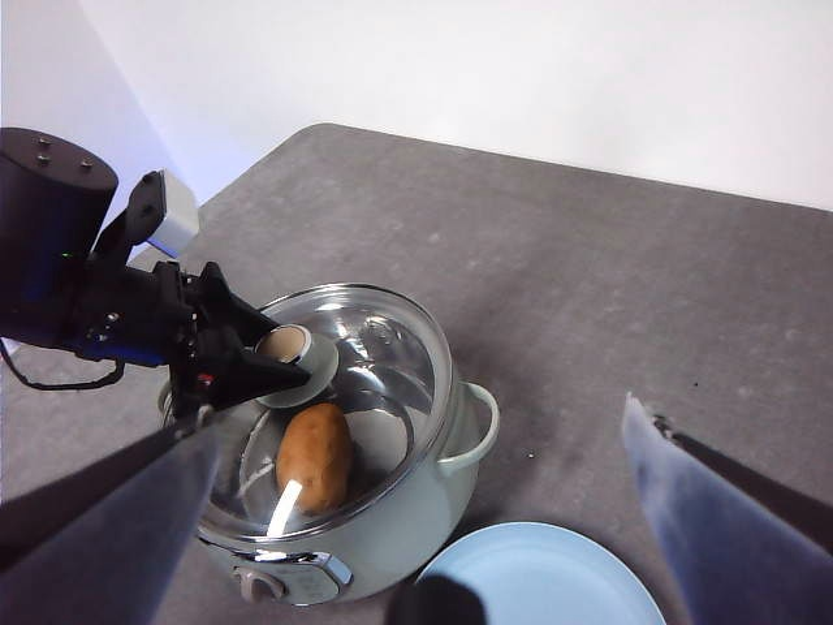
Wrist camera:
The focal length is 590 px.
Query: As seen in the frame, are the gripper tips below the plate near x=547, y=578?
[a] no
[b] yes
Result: a
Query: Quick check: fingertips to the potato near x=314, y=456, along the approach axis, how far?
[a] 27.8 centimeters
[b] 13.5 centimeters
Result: a
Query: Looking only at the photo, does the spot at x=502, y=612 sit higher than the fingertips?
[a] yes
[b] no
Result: b
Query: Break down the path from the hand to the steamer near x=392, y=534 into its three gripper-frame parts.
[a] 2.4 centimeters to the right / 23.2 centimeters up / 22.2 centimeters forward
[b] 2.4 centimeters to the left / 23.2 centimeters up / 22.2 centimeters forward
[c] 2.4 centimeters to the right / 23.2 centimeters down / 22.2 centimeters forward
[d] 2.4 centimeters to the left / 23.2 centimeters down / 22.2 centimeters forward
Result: d
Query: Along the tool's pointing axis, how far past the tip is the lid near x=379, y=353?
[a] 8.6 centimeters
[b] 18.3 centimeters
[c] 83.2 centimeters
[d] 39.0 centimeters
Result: d
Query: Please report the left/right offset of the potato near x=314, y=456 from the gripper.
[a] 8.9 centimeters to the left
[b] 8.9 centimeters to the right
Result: a
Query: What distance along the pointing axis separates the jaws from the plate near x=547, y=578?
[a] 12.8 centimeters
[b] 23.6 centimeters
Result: b
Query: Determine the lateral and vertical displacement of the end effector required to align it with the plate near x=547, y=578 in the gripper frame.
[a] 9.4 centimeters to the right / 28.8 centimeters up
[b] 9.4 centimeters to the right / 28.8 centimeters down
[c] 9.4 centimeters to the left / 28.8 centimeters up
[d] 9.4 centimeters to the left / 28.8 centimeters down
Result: b
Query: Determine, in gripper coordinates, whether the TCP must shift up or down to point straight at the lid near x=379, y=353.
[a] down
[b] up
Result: a
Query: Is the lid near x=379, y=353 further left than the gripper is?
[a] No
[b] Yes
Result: b
